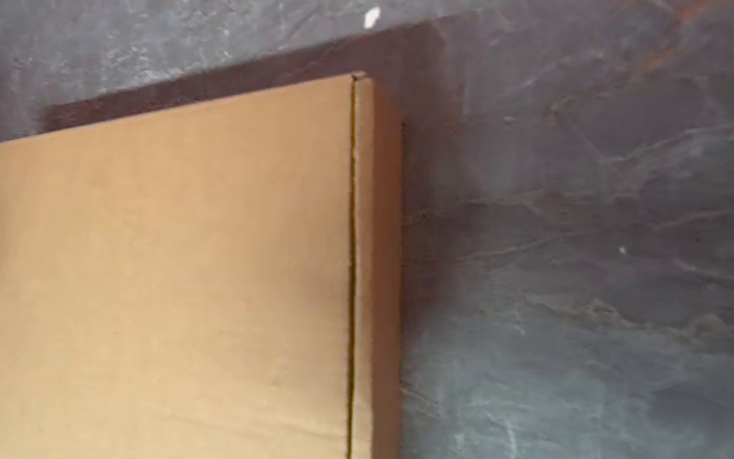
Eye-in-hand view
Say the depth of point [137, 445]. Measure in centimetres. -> approximately 16.5 cm
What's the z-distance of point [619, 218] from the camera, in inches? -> approximately 6.8 in
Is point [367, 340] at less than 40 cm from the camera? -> yep
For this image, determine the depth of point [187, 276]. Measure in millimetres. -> approximately 167 mm
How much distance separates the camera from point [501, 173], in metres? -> approximately 0.183 m
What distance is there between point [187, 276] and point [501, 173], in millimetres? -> approximately 110 mm
